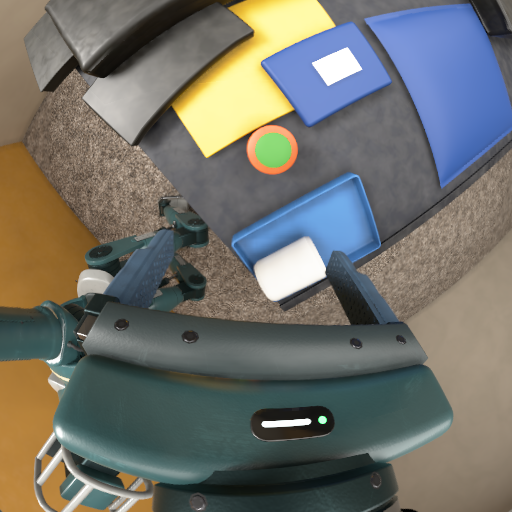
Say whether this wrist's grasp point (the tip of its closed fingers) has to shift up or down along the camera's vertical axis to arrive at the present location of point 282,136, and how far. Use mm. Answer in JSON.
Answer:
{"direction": "up", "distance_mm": 213}

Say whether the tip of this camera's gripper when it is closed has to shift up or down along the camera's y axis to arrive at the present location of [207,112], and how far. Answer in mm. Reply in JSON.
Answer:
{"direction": "up", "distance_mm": 298}

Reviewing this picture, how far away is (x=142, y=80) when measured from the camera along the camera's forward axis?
0.311 meters

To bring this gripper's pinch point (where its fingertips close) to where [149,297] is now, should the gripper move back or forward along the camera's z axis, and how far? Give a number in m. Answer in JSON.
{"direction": "back", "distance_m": 0.049}

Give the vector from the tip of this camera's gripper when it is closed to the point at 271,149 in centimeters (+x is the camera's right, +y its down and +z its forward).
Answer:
(2.9, -19.0, 22.0)

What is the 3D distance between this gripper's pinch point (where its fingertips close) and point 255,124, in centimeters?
37.9

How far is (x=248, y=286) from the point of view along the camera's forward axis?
157.5cm

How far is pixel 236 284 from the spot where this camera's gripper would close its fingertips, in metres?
1.429

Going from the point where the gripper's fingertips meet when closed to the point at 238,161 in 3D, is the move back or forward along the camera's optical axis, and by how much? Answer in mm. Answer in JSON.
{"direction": "forward", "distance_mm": 315}

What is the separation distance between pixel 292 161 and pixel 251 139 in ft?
0.289

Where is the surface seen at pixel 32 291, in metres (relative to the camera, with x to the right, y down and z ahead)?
(-1.131, 0.180, 0.721)

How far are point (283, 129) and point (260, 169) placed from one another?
8.9 cm

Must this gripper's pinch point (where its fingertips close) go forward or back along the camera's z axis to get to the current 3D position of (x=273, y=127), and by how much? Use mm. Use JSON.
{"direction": "forward", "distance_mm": 211}

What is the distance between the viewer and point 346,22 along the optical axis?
287mm

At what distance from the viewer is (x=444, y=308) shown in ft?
5.508

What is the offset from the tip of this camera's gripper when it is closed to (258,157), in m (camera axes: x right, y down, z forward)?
(0.006, -0.177, 0.229)

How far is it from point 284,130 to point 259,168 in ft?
0.288

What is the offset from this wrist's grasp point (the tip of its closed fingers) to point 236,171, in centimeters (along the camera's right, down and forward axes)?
(-4.3, -18.8, 32.6)

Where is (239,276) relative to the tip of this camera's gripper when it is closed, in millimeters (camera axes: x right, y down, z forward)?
(-112, 143, 1375)

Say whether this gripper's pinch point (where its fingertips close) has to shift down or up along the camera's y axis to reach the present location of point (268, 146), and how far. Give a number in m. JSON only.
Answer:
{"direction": "up", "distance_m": 0.195}
